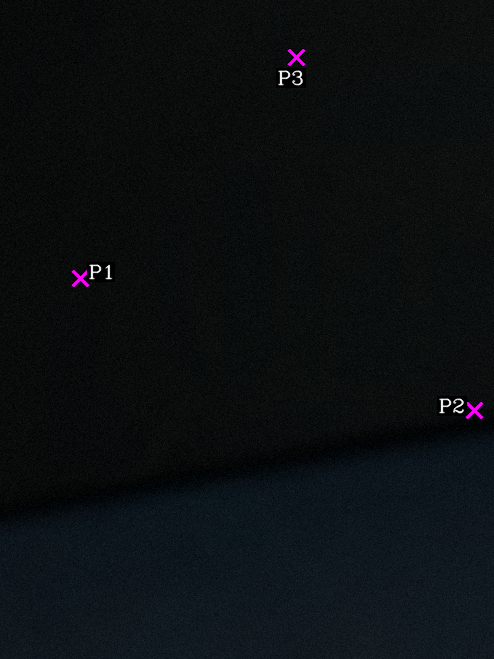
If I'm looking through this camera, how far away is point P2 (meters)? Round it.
approximately 0.43 m

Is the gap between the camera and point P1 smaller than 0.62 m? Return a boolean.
true

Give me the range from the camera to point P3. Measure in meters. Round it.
approximately 0.46 m

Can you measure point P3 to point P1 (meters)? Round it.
approximately 0.09 m

